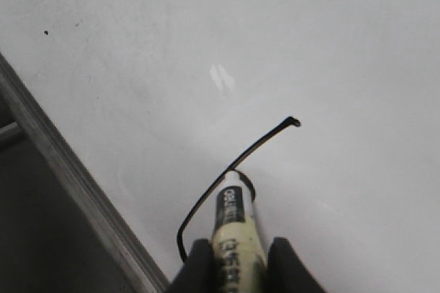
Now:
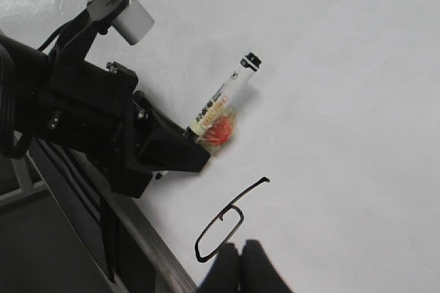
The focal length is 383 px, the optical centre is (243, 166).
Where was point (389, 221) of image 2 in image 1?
out of view
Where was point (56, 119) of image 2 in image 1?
moved
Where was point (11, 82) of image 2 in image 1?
moved
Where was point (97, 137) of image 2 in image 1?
moved
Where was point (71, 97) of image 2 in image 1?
moved
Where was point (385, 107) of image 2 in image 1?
out of view
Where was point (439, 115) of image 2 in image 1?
out of view
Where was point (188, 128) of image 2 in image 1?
moved
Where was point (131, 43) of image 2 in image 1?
moved
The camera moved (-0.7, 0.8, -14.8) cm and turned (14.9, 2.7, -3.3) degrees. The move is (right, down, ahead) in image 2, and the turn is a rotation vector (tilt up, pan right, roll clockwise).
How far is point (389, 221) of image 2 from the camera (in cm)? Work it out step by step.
Same point in image 1: out of view, so can't triangulate
Estimated depth ≈ 28.1 cm
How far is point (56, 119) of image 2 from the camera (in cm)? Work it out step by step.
Same point in image 1: it moved, so can't triangulate
Estimated depth ≈ 28.1 cm
